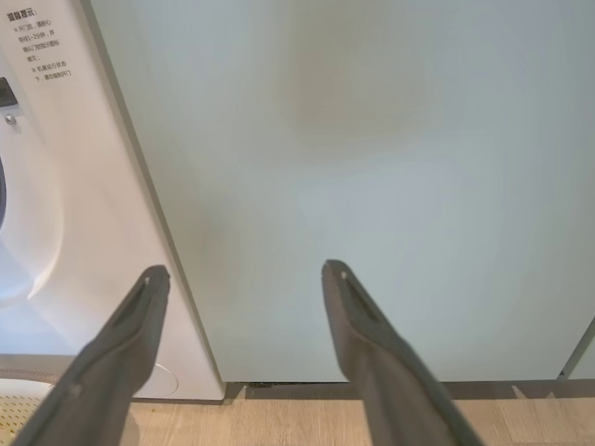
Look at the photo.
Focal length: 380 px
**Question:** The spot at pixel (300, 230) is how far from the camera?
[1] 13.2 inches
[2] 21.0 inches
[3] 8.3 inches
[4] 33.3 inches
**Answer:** 1

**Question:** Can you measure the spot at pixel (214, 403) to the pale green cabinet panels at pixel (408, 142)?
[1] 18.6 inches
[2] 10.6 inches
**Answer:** 1

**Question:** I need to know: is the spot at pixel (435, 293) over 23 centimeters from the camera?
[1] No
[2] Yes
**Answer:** 2

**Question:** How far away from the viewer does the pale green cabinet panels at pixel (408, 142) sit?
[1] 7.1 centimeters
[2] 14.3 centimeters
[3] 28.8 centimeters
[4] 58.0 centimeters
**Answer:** 3

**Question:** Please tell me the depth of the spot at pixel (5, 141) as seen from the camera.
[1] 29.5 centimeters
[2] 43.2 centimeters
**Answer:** 1

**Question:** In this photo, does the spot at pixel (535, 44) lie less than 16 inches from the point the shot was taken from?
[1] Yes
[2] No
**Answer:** 1

